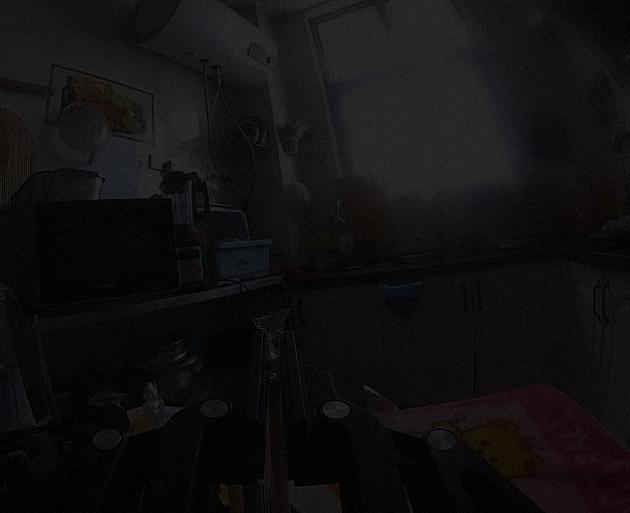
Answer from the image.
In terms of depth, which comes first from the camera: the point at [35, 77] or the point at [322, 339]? point at [35, 77]
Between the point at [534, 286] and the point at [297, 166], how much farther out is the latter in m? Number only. 0.94
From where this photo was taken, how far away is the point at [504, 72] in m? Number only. 1.65
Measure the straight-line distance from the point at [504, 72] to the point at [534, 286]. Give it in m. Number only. 1.34
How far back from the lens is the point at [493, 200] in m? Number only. 1.73
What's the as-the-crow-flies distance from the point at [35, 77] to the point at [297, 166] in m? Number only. 1.60
